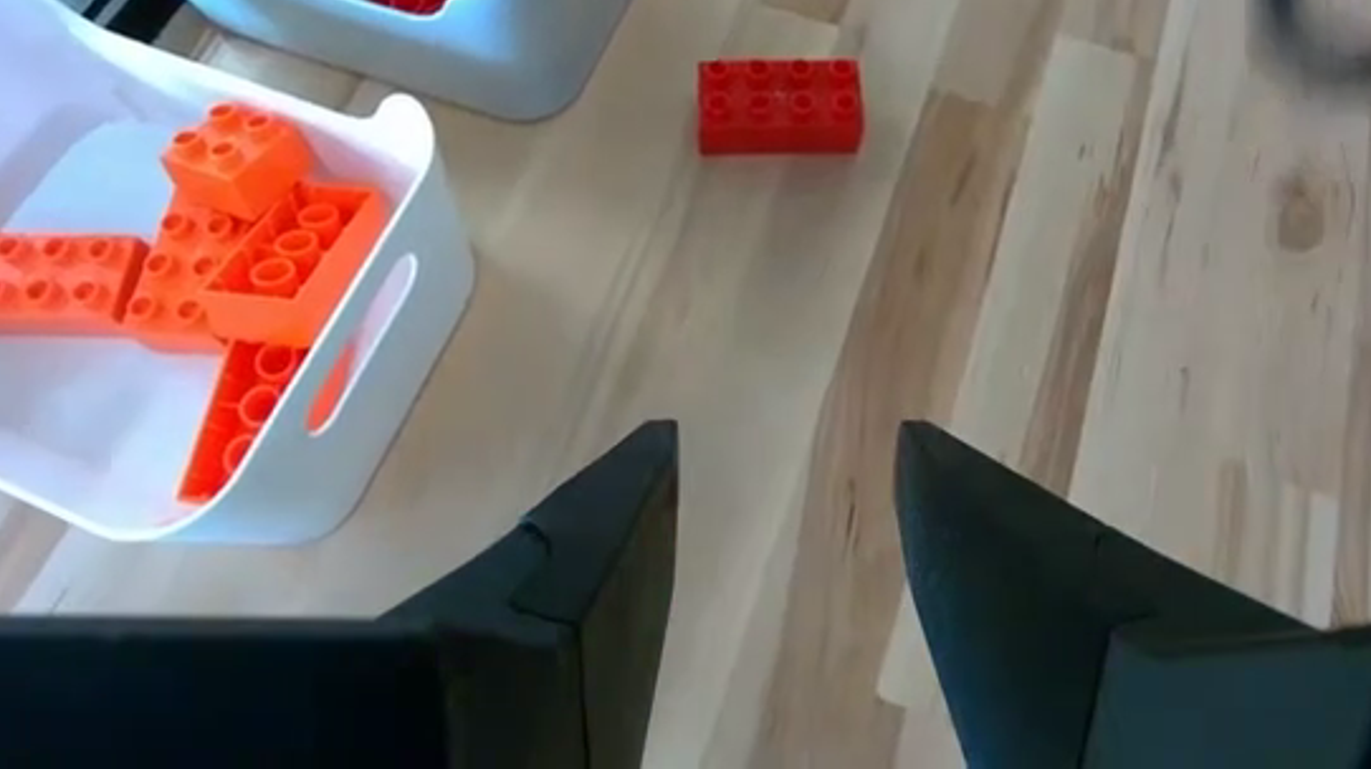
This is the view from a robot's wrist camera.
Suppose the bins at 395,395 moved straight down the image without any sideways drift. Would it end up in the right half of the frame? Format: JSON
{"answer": "no"}
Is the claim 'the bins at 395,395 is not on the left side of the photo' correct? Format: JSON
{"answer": "no"}
